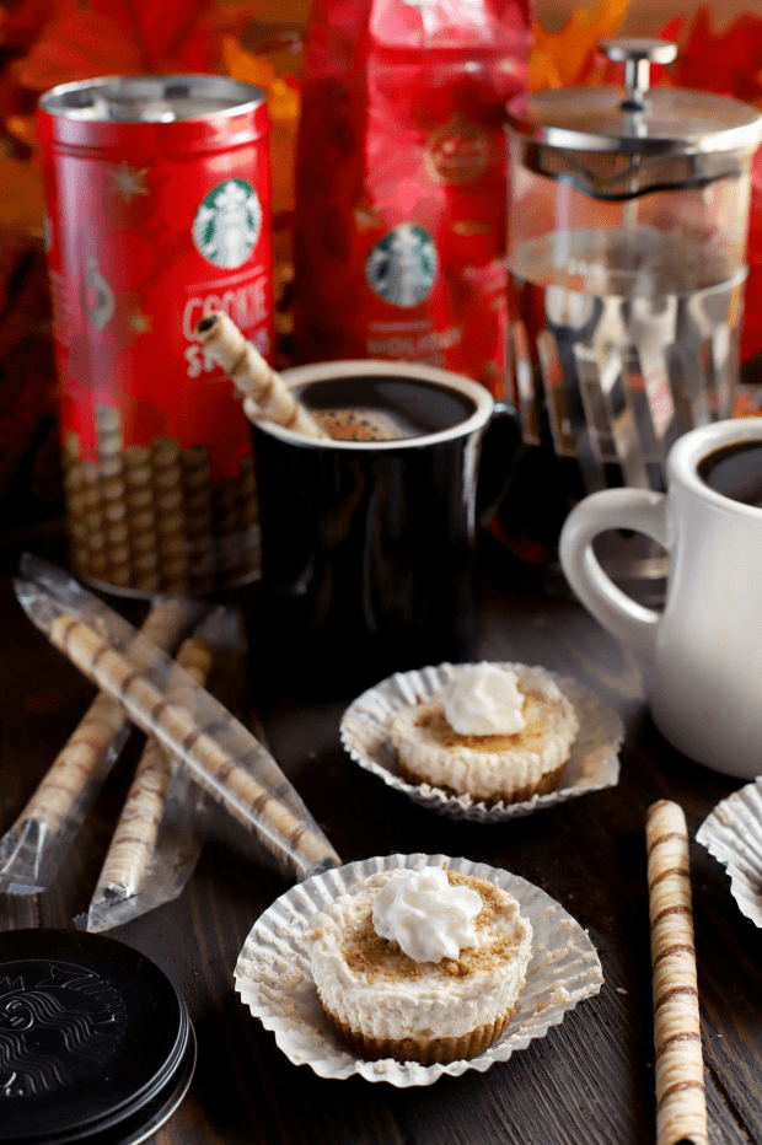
the paper baking cup near column 301, row 1006 observed depth: 45.7 cm
the mini no-bake cheesecake near column 419, row 963 depth: 44.7 cm
estimated depth of the plastic-wrapped wafer straw near column 186, row 726: 54.5 cm
distance camera to the spot at pixel column 629, row 248: 64.3 cm
range to the black coffee mug near column 368, row 527: 57.0 cm
the spot at pixel column 583, row 46 or the red starbucks tin near column 141, row 318 farther away: the spot at pixel column 583, row 46
the wafer straw cookie near column 193, row 746 z distance from camera: 54.0 cm
